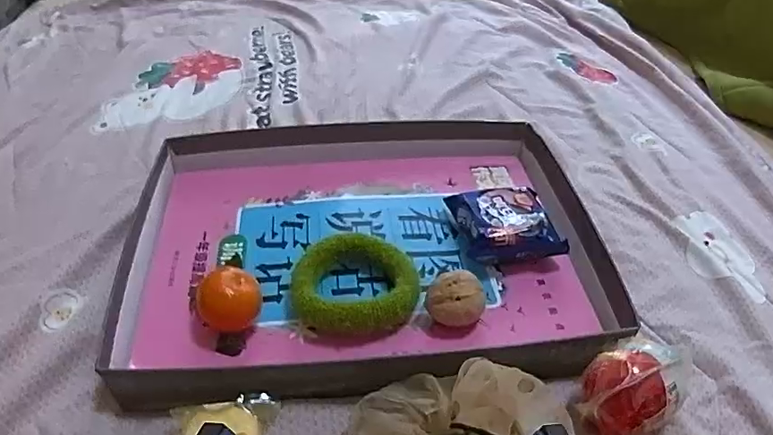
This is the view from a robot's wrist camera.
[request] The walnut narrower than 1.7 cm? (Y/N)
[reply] N.
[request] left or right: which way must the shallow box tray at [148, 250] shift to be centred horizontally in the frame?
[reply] Right.
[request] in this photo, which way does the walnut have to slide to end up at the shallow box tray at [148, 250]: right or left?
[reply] Left.
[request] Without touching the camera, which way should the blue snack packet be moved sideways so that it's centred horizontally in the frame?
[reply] Left.
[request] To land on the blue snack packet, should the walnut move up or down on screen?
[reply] Up.
